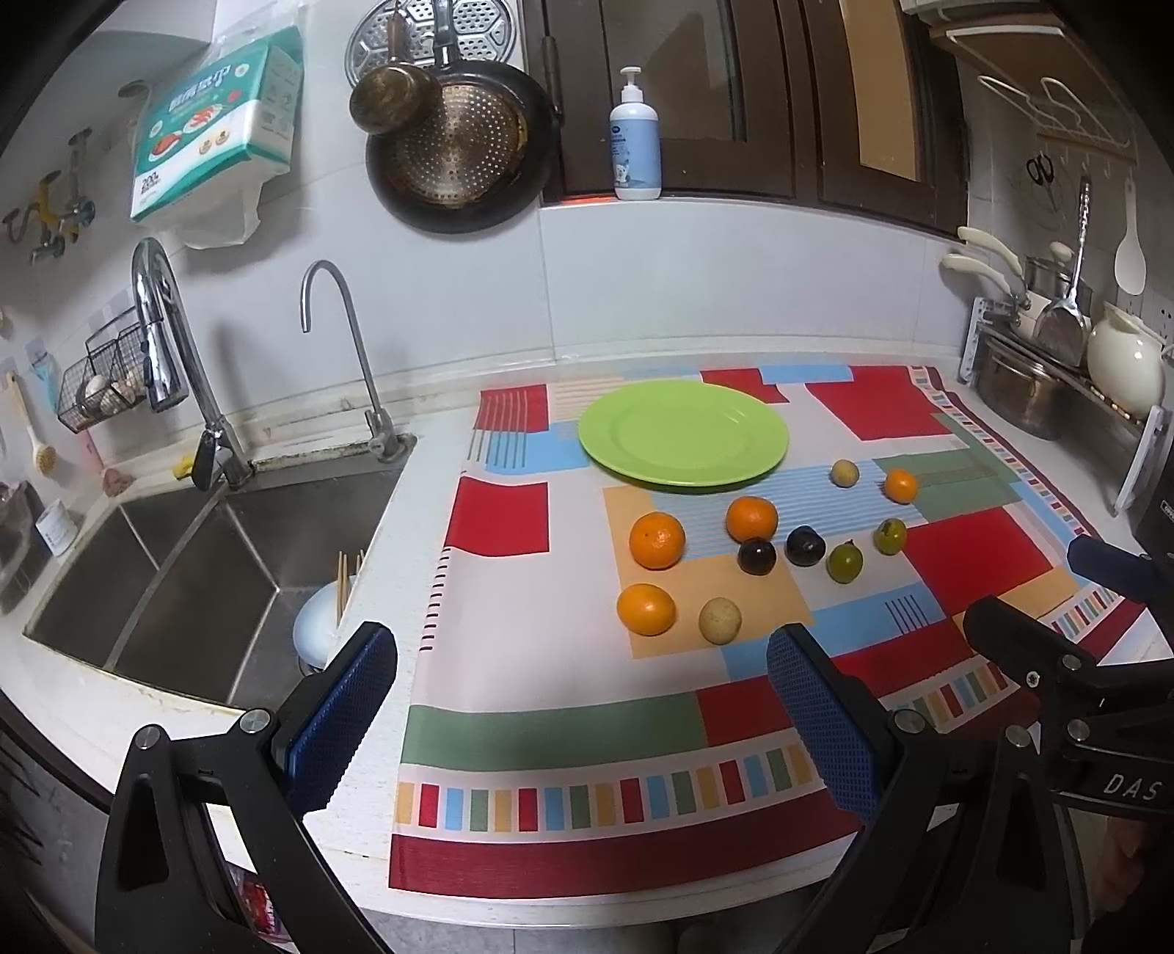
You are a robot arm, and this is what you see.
Q: Were the wrist camera rolled upside down about its lens axis, would the tap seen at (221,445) show up to the left or right of the orange seen at (658,534)?
A: Right
Q: If the gripper traveled in a straight line from the camera to each object, which trip would be shorter, the orange seen at (658,534) or the tap?
A: The orange
Q: Suppose each object is pasted where the other one was. Is the orange seen at (658,534) now to the left or right of the tap?
A: Left
Q: Would it be accurate to say the orange seen at (658,534) is farther from the camera than the tap?
A: No
